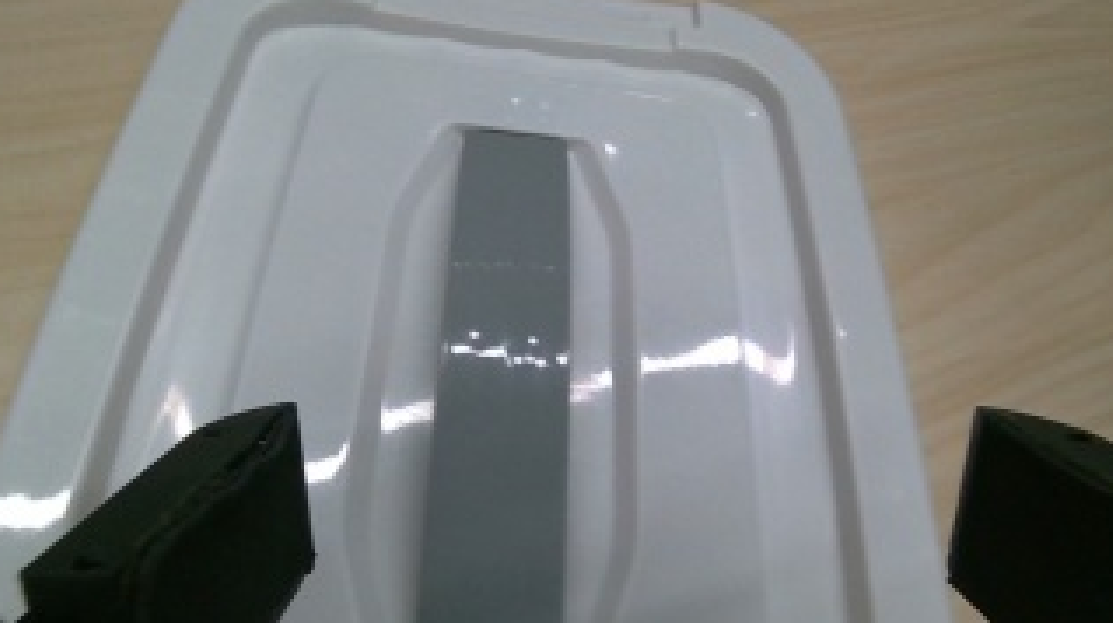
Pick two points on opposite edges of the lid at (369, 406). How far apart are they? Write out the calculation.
Real size ≈ 17.1 cm
Endpoints: (12, 406), (908, 406)
Apparent size = 908 − 12 = 896 px
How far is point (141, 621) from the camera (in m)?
0.061
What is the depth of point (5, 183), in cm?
16.3
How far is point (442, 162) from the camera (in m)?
0.172
